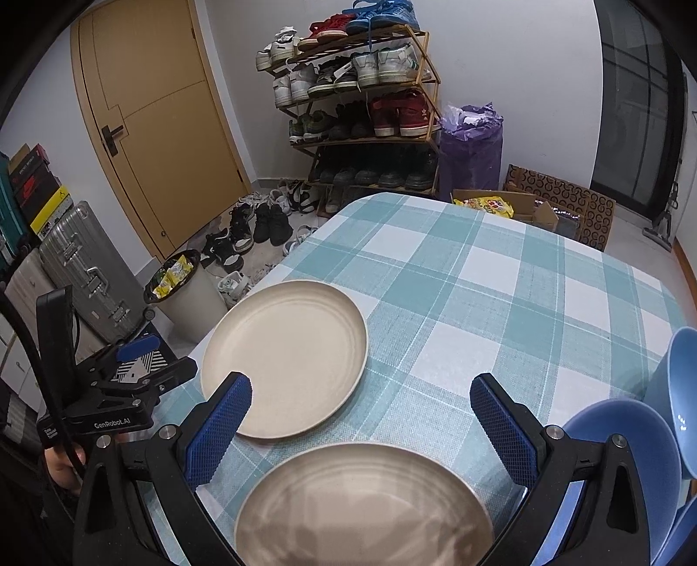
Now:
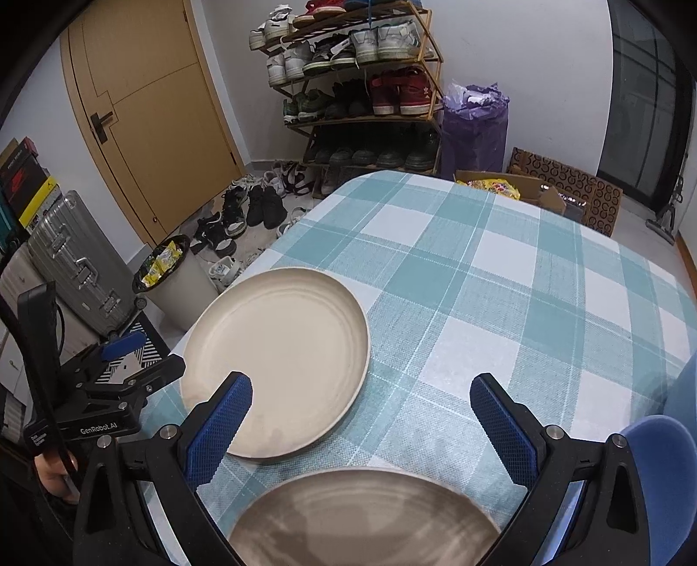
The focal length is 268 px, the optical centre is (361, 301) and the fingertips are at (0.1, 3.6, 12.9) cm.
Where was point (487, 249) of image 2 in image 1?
[474, 263]
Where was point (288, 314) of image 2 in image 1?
[297, 320]
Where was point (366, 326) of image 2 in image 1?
[365, 329]
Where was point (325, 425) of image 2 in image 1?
[327, 411]
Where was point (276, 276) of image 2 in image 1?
[287, 288]
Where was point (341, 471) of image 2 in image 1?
[341, 445]
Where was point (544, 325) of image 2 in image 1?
[523, 328]
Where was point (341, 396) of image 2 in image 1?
[342, 387]
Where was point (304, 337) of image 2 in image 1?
[312, 339]
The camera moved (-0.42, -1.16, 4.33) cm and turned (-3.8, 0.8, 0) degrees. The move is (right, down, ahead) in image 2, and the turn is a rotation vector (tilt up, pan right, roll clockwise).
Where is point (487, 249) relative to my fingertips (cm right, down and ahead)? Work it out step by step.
Match in image 1: (474, 263)
Lens distortion: too large to triangulate
Depth by eye ≈ 29.7 cm
Right of the camera ≈ 15.4 cm
Down from the camera ≈ -6.3 cm
Offset = (right, down, depth) - fingertips = (15.4, -6.3, 29.7) - (0.1, 3.6, 12.9) = (15.3, -9.9, 16.8) cm
Would the fingertips close on that exact spot? no
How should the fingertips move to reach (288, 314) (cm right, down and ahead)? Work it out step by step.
Match in image 1: (297, 320)
Lens distortion: small
Without the rotation = (297, 320) rotated by (3.8, -0.8, 0) degrees = (293, 302)
Shift in y = 302 - 314 = -12 px
Pixels from centre = 302 - 301 = 1 px
Depth = (focal length × move down - pixels from centre × move ahead) / shift = (268 × (-1.16) - 1 × 4.33) / (-12) = (-310.88 - 4.33) / (-12) = -315.21 / (-12) = 26.3 cm
Right of the camera ≈ -7.3 cm
Down from the camera ≈ 1.3 cm
Offset = (right, down, depth) - fingertips = (-7.3, 1.3, 26.3) - (0.1, 3.6, 12.9) = (-7.4, -2.3, 13.4) cm
Would the fingertips close on that exact spot? no
